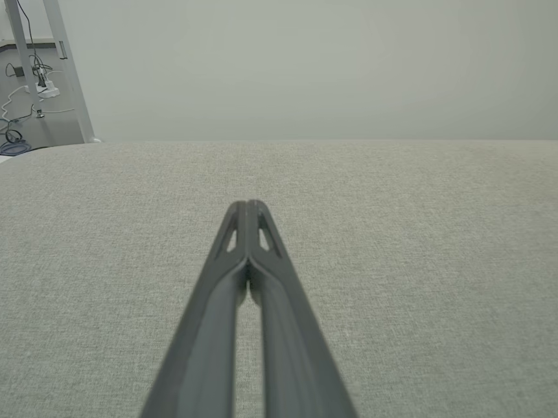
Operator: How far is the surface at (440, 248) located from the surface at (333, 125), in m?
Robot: 0.460 m
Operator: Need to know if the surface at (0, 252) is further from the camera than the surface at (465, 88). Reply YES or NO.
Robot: NO
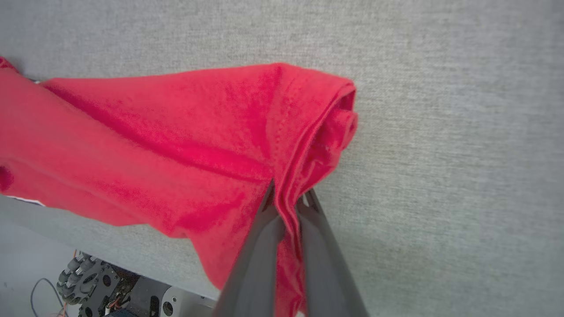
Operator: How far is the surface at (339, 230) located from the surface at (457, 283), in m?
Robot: 0.062 m
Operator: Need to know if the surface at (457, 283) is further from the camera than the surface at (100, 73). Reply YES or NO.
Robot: NO
